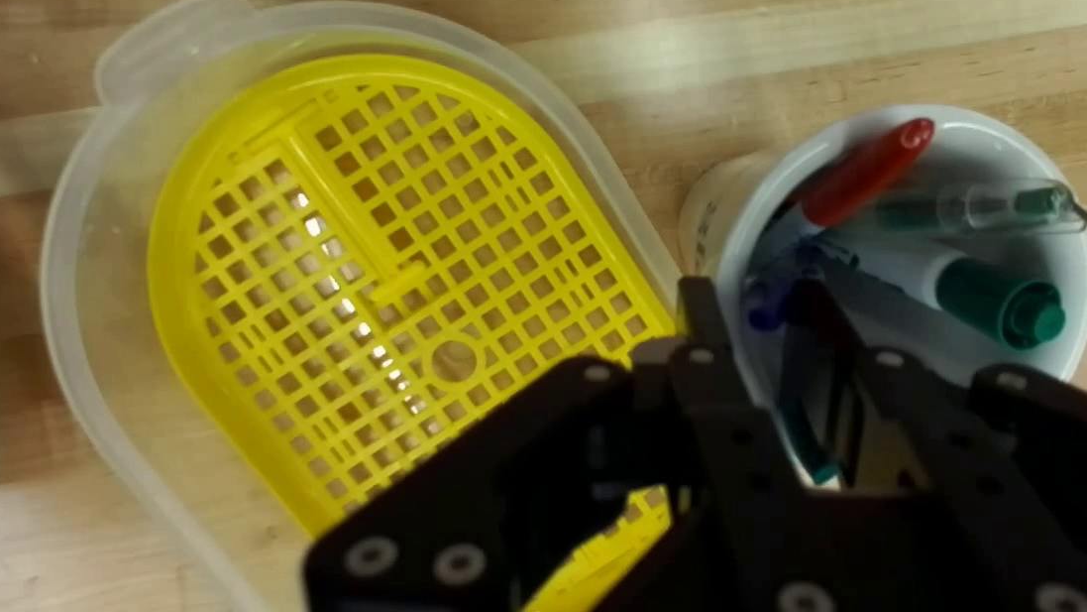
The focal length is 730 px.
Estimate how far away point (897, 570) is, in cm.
8.4
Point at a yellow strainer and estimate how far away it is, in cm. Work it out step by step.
Location: (391, 263)
Edges: (178, 370), (561, 153)
Size in pixels = √((561 − 178)² + (370 − 153)²) = 440 px
Physical size ≈ 15.9 cm
Distance = focal length × physical size / size in pixels = 730 × 15.9 / 440 = 26.4 cm
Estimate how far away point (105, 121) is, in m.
0.261
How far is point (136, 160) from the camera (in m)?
0.261
